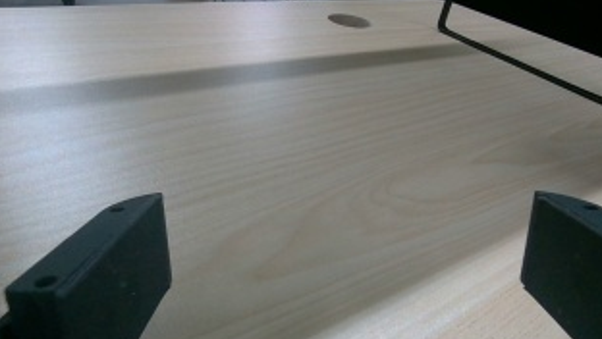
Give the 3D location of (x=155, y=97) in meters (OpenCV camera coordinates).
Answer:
(-0.105, -0.052, 0.304)

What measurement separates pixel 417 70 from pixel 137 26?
0.288 metres

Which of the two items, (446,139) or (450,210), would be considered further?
(446,139)

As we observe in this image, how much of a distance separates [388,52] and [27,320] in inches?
18.00

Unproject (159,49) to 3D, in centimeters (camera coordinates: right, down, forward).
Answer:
(-12.8, -10.9, 38.2)

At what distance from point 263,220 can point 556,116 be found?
1.040 feet

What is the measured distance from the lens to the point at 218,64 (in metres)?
0.371

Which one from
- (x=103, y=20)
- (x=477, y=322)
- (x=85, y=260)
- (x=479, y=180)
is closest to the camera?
(x=85, y=260)

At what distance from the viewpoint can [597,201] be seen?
0.872 feet

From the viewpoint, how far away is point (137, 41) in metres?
0.390

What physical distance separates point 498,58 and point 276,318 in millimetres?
478

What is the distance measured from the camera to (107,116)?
10.75 inches

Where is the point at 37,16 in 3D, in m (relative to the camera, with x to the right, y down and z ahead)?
(-0.254, -0.148, 0.409)

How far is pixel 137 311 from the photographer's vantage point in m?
0.083

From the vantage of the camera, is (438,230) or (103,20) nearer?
(438,230)

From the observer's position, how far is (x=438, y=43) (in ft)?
1.757

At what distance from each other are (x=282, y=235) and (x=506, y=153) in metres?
0.198

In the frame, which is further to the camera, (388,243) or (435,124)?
(435,124)

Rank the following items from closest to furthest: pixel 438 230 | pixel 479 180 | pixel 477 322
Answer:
pixel 477 322 < pixel 438 230 < pixel 479 180

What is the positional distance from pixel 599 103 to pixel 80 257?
0.508m

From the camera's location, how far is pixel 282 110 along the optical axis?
0.315 meters

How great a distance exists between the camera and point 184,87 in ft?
1.059

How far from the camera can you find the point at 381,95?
0.364 meters
